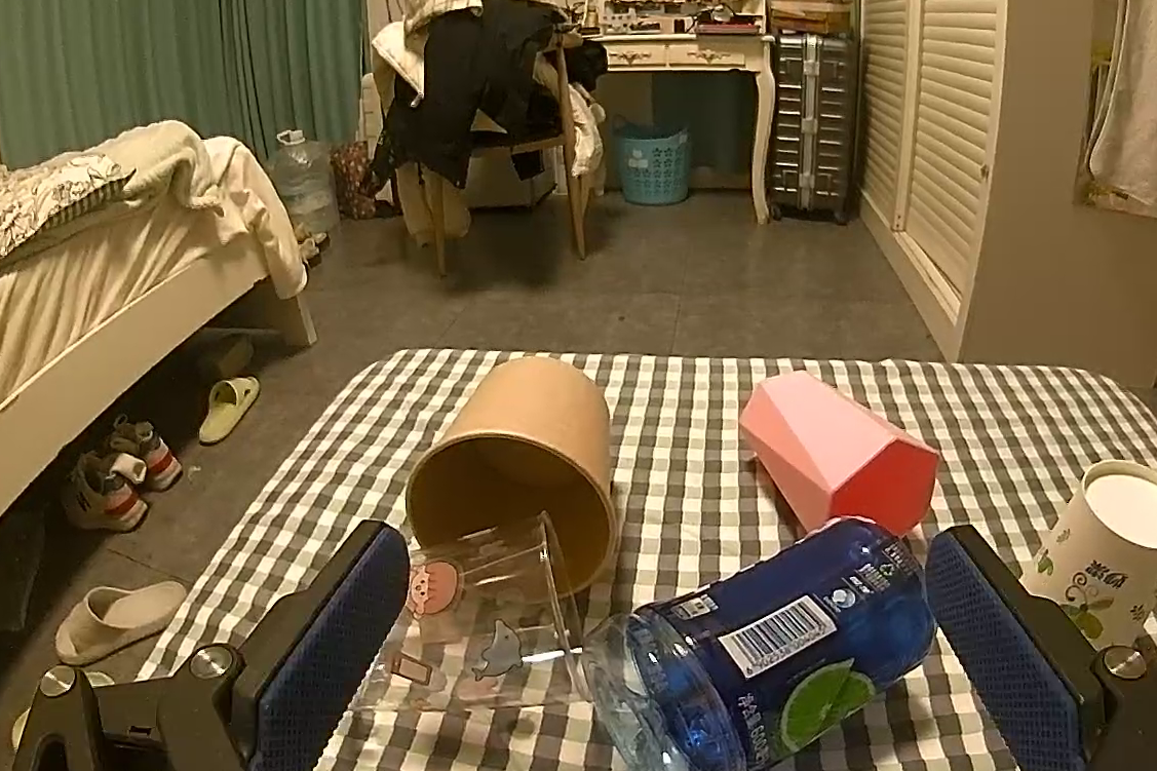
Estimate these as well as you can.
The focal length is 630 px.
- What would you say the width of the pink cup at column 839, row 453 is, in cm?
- 6.4 centimeters
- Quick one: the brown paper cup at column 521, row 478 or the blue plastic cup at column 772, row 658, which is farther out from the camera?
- the brown paper cup
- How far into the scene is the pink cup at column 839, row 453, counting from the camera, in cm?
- 26.5 centimeters
